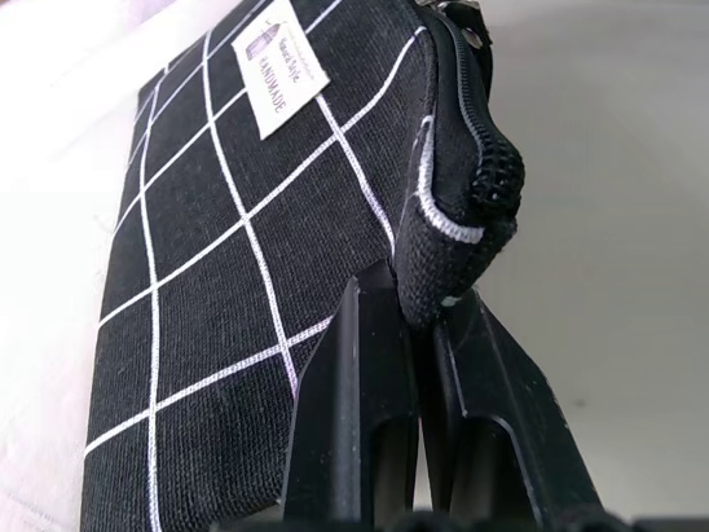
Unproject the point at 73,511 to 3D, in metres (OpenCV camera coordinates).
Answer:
(-0.066, 0.058, 0.120)

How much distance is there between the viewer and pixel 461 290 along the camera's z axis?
2.72 inches

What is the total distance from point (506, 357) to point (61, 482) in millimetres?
117

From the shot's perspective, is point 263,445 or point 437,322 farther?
point 263,445

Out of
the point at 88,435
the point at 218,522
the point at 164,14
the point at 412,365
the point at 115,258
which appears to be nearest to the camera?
the point at 412,365

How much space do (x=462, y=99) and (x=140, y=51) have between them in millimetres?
285

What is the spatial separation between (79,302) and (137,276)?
0.023m

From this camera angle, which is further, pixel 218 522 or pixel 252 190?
pixel 252 190

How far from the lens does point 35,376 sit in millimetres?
149

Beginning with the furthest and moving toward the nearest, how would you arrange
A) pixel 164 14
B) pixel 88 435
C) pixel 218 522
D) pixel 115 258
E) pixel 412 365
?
pixel 164 14, pixel 115 258, pixel 88 435, pixel 218 522, pixel 412 365

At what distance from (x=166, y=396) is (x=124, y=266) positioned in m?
0.060

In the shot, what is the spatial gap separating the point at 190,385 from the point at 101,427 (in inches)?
1.15

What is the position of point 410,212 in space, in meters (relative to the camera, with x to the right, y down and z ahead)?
(0.008, -0.007, 0.071)

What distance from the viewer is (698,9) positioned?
0.810ft

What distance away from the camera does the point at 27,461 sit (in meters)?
0.130

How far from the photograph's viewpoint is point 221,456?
115 mm

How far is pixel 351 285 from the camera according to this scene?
0.083 metres

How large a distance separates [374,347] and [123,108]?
0.785ft

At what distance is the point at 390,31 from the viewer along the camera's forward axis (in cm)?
12.3

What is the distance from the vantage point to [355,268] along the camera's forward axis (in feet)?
0.363

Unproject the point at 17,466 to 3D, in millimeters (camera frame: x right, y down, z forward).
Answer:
(-86, 51, 130)

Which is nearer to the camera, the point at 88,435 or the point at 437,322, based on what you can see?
the point at 437,322

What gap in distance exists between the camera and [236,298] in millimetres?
133
